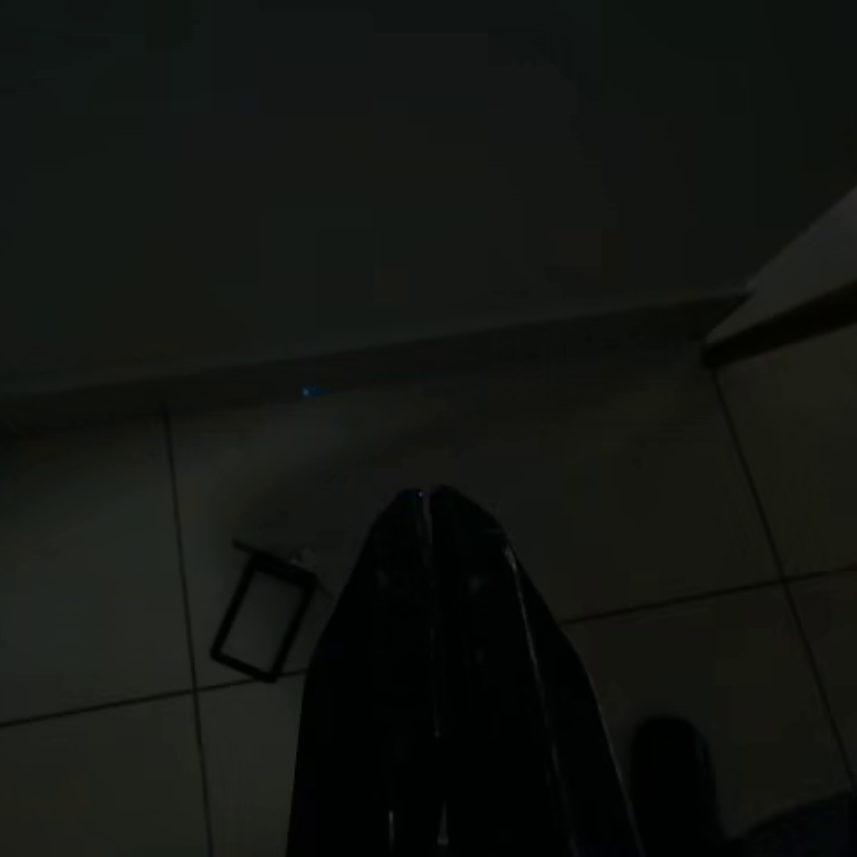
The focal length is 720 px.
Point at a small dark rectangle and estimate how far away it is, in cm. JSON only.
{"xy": [265, 609], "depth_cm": 67.5}
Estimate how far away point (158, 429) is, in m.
0.728
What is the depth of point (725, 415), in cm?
79.2
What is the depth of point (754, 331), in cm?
74.5
